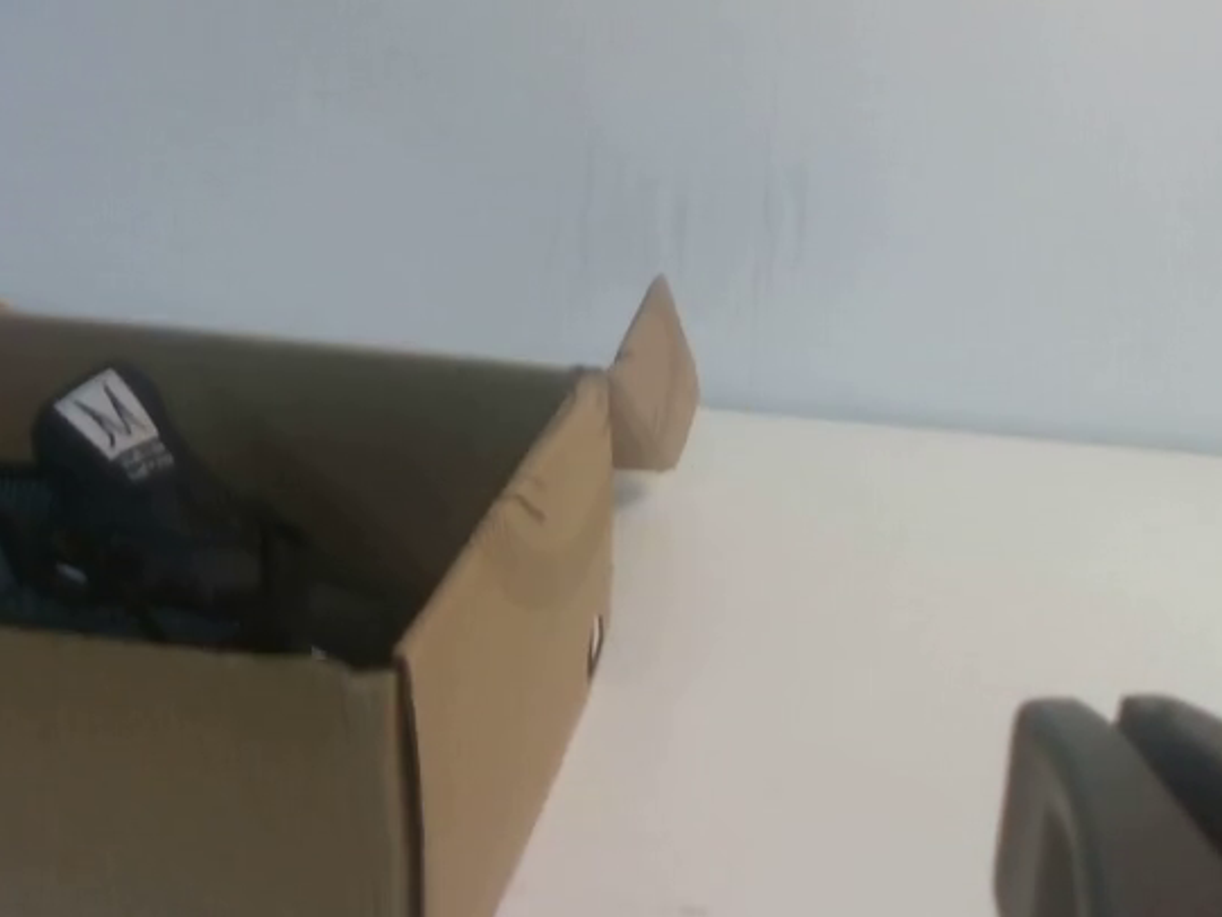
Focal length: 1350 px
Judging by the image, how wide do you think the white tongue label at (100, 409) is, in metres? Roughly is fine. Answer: 0.02 metres
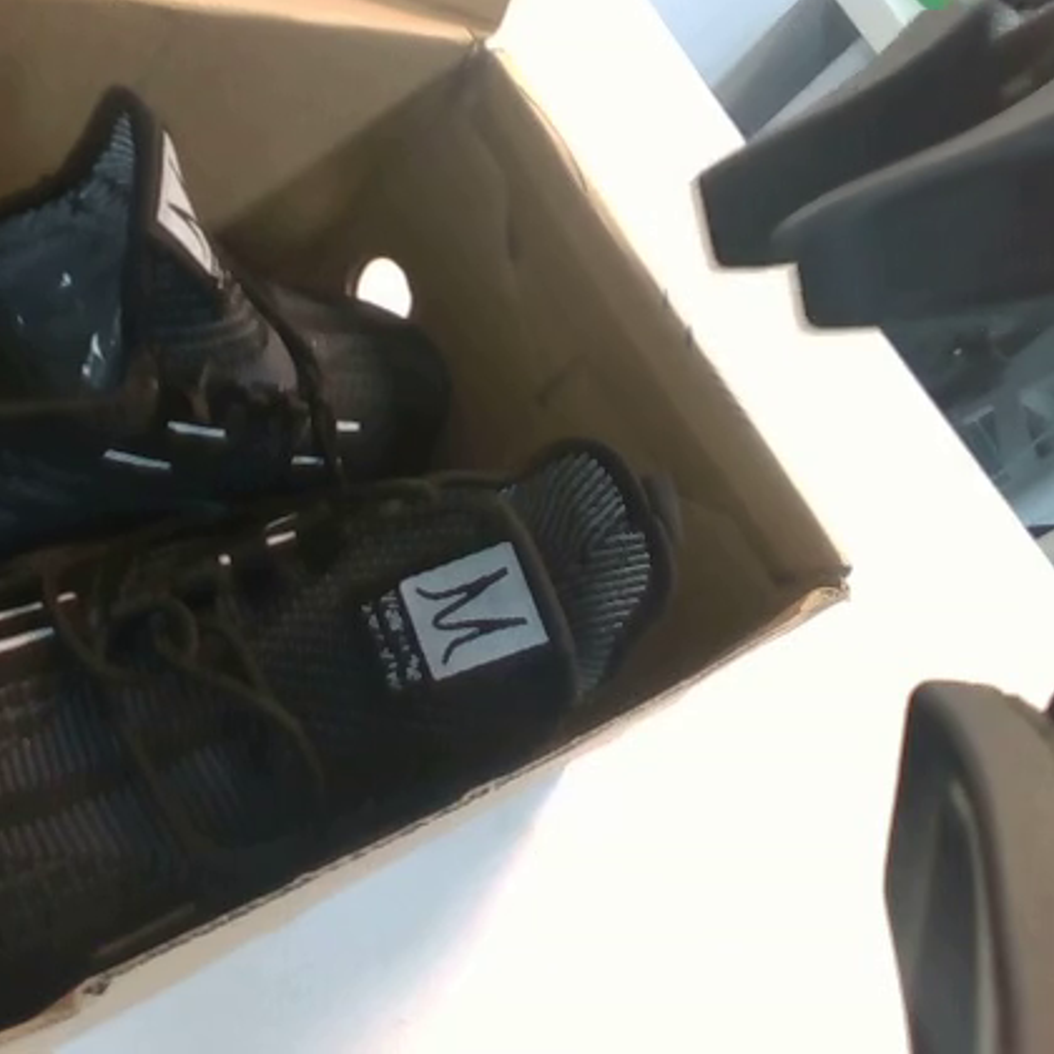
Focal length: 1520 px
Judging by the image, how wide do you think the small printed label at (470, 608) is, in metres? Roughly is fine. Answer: 0.03 metres
